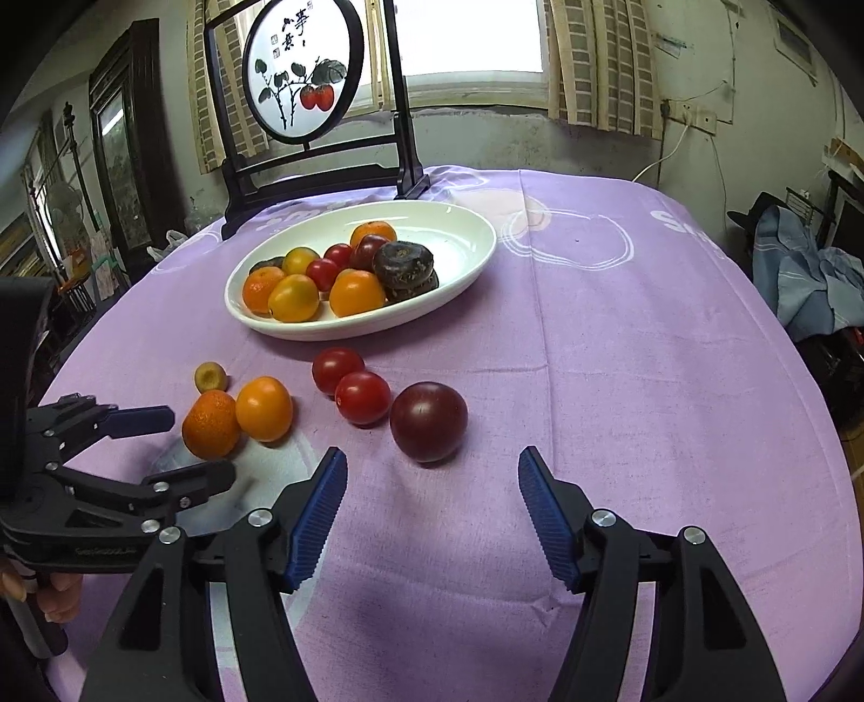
Is pulling the small yellow fruit at column 211, row 376 to the right in the photo a way to move it away from the cherry tomato at column 361, row 393?
No
If the arm on the image's left takes whichever of the two is further left, which does it take, the cherry tomato at column 361, row 393 or the small yellow fruit at column 211, row 376?
The small yellow fruit
